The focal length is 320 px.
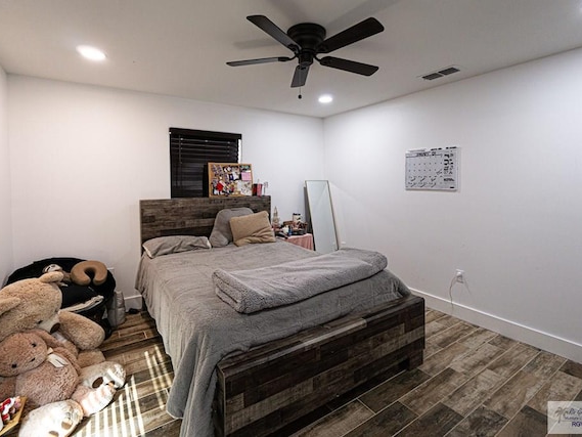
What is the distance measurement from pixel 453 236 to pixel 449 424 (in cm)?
191

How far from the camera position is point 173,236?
11.5 feet

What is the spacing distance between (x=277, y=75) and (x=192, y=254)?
1.89 metres

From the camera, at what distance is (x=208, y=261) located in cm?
294

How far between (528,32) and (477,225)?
1.63 metres

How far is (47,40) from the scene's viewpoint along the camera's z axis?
2.23 meters

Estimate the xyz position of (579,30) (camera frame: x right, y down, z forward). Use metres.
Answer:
(1.89, -1.23, 2.07)

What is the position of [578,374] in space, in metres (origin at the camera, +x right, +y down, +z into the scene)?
(2.08, 1.13, 2.29)

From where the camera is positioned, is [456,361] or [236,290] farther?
[456,361]

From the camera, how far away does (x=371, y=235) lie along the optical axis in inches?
166

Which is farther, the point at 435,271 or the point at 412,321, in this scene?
the point at 435,271

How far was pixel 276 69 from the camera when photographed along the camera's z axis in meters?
2.76

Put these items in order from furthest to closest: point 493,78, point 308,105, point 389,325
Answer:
point 308,105 > point 493,78 > point 389,325

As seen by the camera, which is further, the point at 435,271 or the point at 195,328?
the point at 435,271

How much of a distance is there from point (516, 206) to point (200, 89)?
322 centimetres

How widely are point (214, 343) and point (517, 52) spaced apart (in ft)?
9.71

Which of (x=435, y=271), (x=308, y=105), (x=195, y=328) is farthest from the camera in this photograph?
(x=308, y=105)

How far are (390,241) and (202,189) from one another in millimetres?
2409

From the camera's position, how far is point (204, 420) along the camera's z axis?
1.56 m

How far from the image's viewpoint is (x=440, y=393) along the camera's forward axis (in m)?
2.10

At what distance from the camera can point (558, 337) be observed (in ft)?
8.39

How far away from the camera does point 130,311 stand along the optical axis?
344 cm

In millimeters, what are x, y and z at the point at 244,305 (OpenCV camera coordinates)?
(-247, 469, 1736)
